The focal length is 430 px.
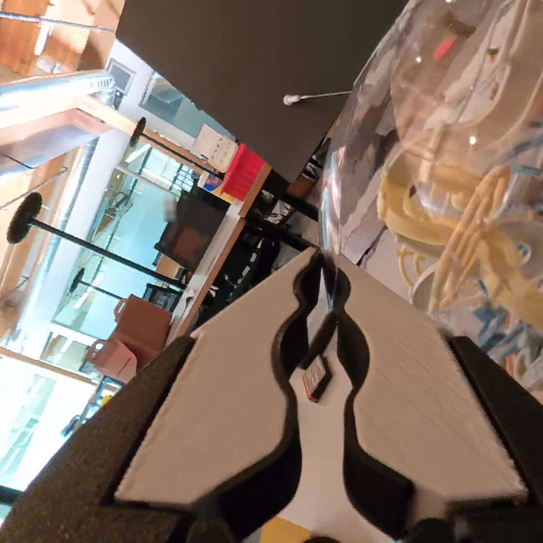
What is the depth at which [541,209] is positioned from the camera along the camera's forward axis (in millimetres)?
107

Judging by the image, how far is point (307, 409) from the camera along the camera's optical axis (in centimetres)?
53.9

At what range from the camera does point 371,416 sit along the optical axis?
0.074 meters

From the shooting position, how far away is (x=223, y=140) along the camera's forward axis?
466.7 centimetres

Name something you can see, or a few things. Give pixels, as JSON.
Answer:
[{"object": "clear plastic dome", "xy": [533, 34]}]

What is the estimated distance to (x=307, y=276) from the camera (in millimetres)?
119

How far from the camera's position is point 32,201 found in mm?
3265

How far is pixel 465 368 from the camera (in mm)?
82

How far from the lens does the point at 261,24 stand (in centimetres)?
48.7

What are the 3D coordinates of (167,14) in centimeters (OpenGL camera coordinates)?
(-11.0, 28.9, -53.4)
